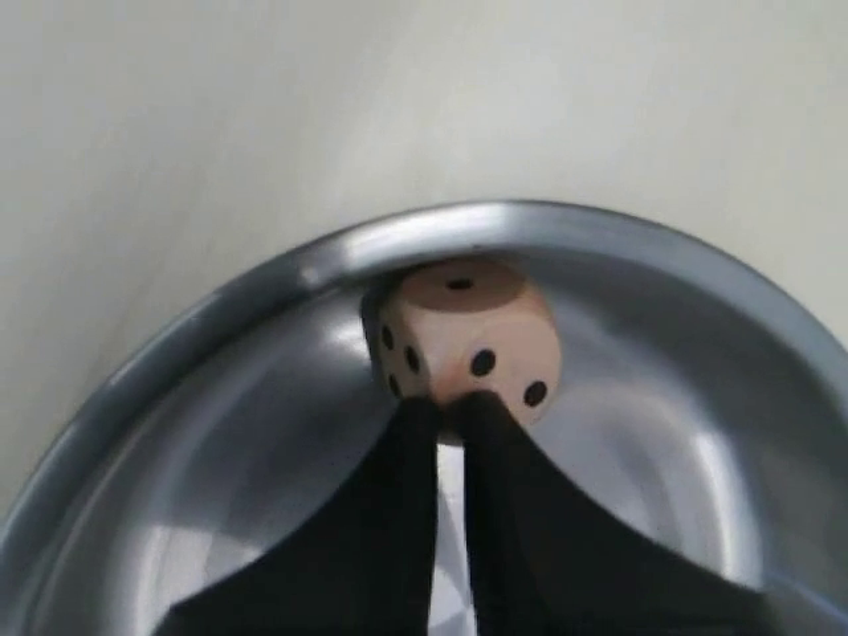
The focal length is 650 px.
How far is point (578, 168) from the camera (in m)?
0.161
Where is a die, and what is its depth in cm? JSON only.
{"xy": [467, 333], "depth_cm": 11.7}
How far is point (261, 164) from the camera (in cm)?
14.3
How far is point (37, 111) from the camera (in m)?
0.133
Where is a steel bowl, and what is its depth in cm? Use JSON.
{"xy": [187, 359], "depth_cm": 10.7}
